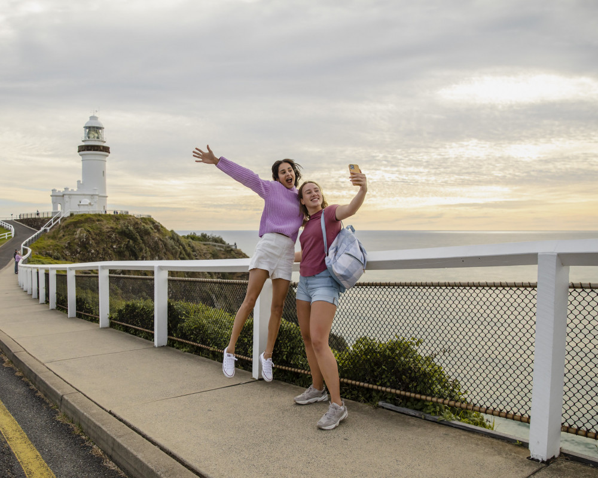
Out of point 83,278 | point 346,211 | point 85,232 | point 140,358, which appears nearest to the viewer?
point 346,211

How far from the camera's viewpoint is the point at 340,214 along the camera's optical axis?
12.7ft

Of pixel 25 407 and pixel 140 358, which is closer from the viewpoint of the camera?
pixel 25 407

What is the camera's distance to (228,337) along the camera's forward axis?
615cm

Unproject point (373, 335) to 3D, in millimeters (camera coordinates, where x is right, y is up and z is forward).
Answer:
(705, -915, 4586)

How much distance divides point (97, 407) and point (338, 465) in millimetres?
2417

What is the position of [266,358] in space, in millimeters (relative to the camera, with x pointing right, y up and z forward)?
(-327, -1203, 4855)

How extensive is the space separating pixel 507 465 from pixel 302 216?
2.57m

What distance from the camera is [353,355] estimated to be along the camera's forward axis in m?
4.67

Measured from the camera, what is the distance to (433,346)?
4.38 m

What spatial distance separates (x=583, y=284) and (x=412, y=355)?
156 cm

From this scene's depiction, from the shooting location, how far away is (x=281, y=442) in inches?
141

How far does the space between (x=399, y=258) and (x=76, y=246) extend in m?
57.0

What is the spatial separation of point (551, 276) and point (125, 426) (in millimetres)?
3417

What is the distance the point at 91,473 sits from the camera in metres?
3.53

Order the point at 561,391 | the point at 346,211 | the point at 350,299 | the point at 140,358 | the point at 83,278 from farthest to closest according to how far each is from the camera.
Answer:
the point at 83,278
the point at 140,358
the point at 350,299
the point at 346,211
the point at 561,391

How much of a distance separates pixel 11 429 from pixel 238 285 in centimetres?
267

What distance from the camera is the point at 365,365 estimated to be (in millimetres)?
4527

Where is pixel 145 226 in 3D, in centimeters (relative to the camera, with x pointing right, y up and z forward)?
(-2137, 171, 6744)

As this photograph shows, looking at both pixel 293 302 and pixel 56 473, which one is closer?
pixel 56 473

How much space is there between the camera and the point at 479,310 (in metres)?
3.84

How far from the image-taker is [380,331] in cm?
443

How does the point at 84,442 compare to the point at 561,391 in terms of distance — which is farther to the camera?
the point at 84,442
